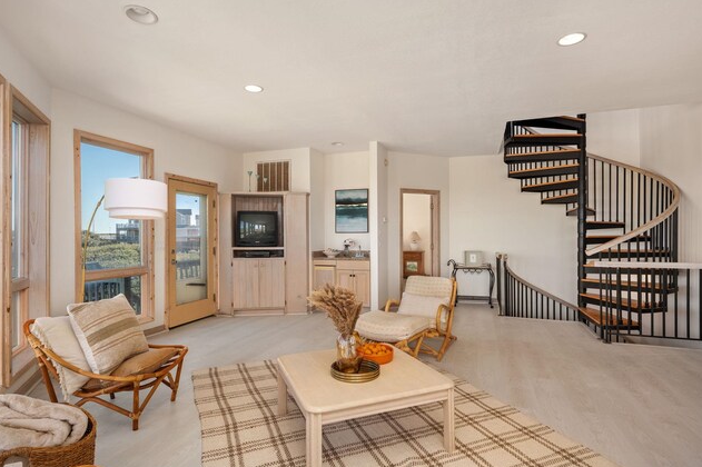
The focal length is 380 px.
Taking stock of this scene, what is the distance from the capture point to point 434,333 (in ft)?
13.2

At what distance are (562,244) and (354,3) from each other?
238 inches

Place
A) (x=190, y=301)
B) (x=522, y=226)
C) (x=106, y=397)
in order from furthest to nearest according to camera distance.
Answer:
(x=522, y=226), (x=190, y=301), (x=106, y=397)

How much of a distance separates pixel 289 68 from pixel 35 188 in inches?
103

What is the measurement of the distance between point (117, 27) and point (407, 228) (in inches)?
299

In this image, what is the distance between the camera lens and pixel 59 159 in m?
3.83

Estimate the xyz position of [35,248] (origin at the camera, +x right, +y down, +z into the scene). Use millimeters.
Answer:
(-2939, 140, 3549)

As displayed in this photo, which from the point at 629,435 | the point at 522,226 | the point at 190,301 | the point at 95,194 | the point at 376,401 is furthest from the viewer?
the point at 522,226

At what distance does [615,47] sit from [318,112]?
9.59ft

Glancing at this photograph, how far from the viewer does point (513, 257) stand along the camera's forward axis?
23.3ft

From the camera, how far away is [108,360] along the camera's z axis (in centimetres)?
252

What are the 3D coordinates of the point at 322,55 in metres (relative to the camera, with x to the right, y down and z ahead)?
(-0.23, -1.44, 3.10)

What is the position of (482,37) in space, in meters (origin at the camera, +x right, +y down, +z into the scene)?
(0.96, -1.44, 2.82)

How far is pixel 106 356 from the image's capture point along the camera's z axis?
2.52 metres

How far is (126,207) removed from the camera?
2.75 metres

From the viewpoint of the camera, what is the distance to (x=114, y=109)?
14.4 feet

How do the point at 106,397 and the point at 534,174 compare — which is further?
the point at 534,174

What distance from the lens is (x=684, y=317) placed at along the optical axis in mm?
5185

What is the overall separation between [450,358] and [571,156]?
3.56m

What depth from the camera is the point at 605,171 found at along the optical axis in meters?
6.53

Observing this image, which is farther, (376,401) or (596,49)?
(596,49)

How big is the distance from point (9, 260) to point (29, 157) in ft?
4.05

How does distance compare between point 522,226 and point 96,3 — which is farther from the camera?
point 522,226
